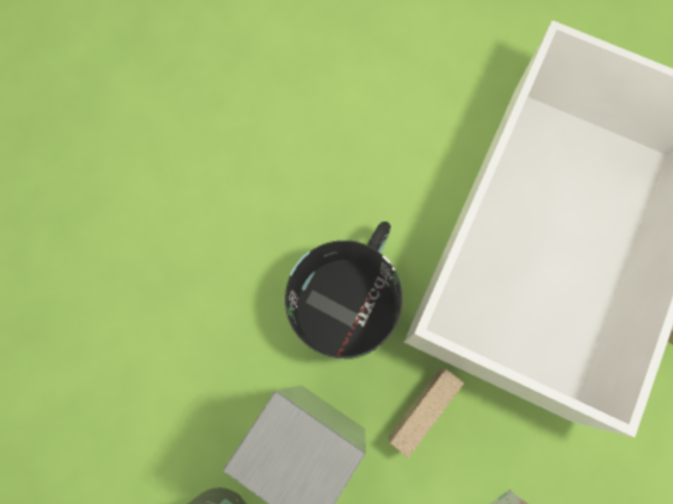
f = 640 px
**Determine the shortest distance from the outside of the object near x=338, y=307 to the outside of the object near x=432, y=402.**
about 5 centimetres

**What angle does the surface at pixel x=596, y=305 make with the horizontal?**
about 0 degrees

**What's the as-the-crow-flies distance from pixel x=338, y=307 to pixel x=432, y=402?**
about 12 centimetres

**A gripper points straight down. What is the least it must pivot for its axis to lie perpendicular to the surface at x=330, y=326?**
about 0 degrees

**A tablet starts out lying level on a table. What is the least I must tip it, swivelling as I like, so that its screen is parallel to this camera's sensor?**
about 11 degrees

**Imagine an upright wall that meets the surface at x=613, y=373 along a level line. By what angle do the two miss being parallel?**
about 0 degrees

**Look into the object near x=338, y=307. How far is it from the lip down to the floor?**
about 8 centimetres

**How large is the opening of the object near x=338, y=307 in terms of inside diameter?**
about 9 centimetres

